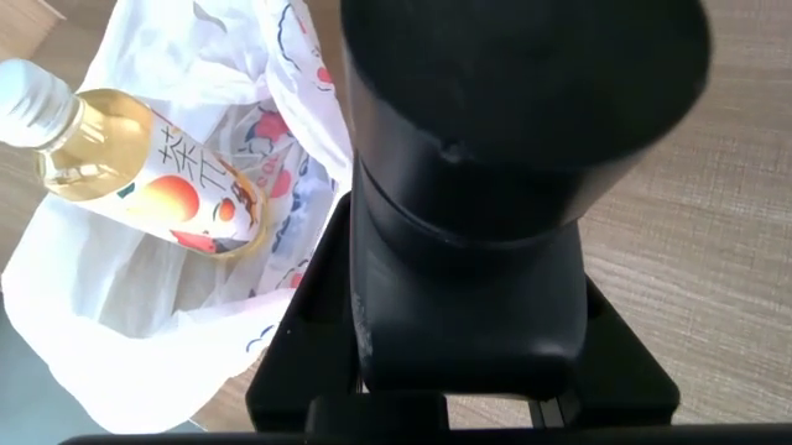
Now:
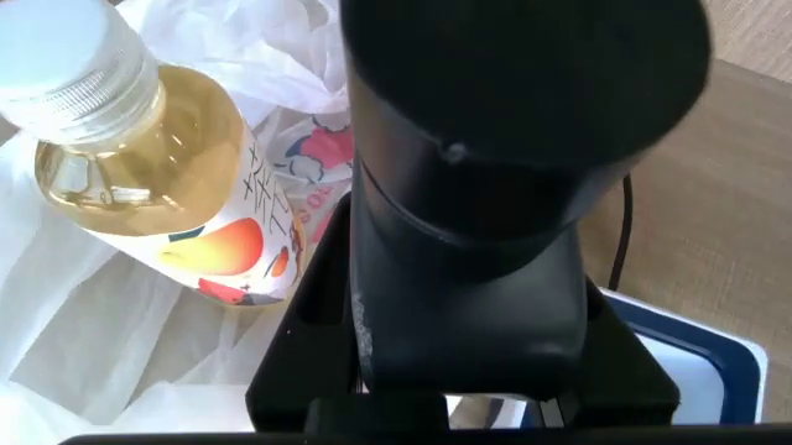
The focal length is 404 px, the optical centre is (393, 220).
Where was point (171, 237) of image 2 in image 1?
[119, 194]
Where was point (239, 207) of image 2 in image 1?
[159, 167]
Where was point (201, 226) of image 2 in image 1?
[131, 182]
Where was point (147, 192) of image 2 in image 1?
[94, 166]
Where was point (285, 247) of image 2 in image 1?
[227, 199]
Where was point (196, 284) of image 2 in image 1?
[171, 236]
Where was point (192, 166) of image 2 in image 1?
[112, 145]
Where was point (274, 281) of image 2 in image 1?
[227, 224]
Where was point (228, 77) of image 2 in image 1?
[186, 94]
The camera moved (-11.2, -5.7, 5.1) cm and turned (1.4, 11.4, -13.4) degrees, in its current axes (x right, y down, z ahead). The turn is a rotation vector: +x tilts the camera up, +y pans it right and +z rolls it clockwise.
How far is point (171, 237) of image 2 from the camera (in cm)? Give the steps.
Same point in image 1: (119, 194)
Lens distortion: small
Corrected for the turn = (119, 194) rotated by (-1.4, -11.4, 13.4) degrees = (-1, 116)
Shift in x = -1 - 171 = -172 px
Pixels from centre = -1 - 393 = -394 px
Depth = (focal length · move right - pixels from centre · move ahead) / shift = (404 · (-11.2) - (-394) · 5.1) / (-172) = (-4524.8 - (-2009.4)) / (-172) = -2515.4 / (-172) = 14.6 cm
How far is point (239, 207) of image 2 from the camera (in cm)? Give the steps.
Same point in image 1: (159, 167)
Lens distortion: small
Corrected for the turn = (159, 167) rotated by (-1.4, -11.4, 13.4) degrees = (60, 99)
Shift in x = 60 - 239 = -179 px
Pixels from centre = 60 - 393 = -333 px
Depth = (focal length · move right - pixels from centre · move ahead) / shift = (404 · (-11.2) - (-333) · 5.1) / (-179) = (-4524.8 - (-1698.3)) / (-179) = -2826.5 / (-179) = 15.8 cm
